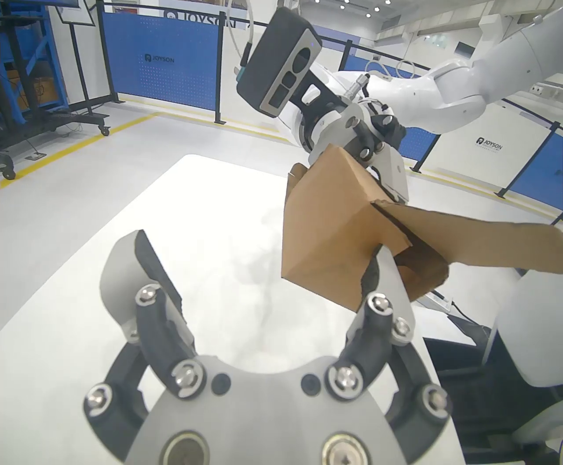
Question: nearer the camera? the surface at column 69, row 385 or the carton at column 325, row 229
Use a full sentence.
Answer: Comparing the surface at column 69, row 385 and the carton at column 325, row 229, the smaller distance from the camera belongs to the carton at column 325, row 229.

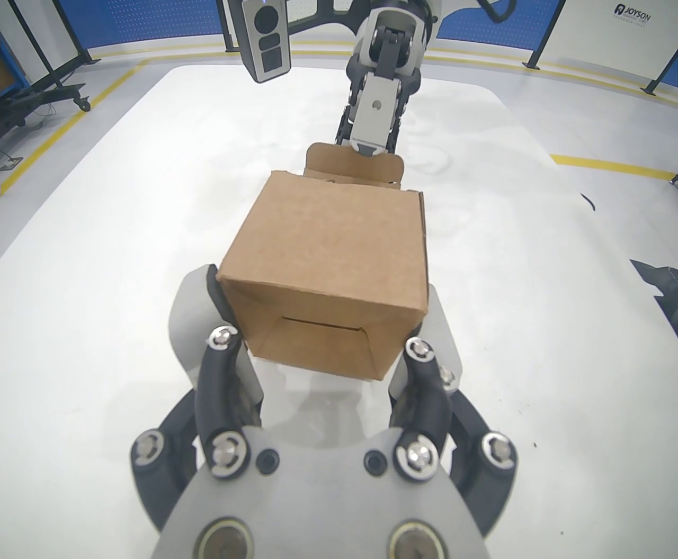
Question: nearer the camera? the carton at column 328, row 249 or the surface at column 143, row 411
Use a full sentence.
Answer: Comparing the carton at column 328, row 249 and the surface at column 143, row 411, the smaller distance from the camera belongs to the carton at column 328, row 249.

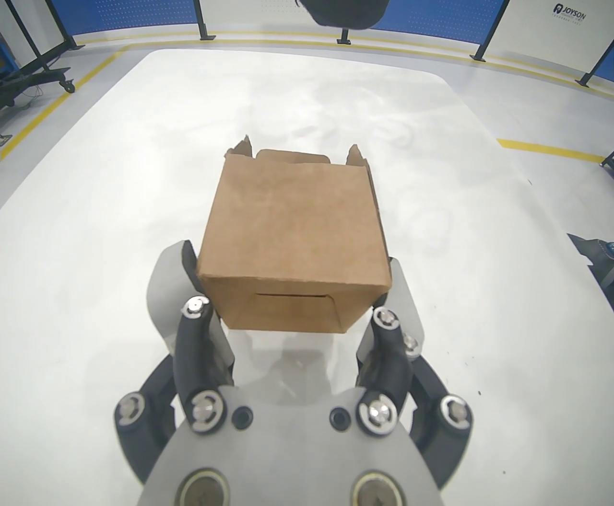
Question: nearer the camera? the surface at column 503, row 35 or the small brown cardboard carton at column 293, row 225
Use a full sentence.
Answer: Comparing the surface at column 503, row 35 and the small brown cardboard carton at column 293, row 225, the smaller distance from the camera belongs to the small brown cardboard carton at column 293, row 225.

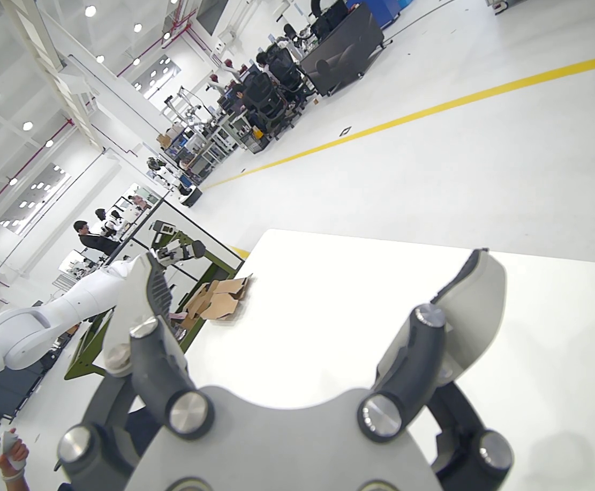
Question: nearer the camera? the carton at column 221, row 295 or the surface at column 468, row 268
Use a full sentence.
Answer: Comparing the carton at column 221, row 295 and the surface at column 468, row 268, the smaller distance from the camera belongs to the surface at column 468, row 268.

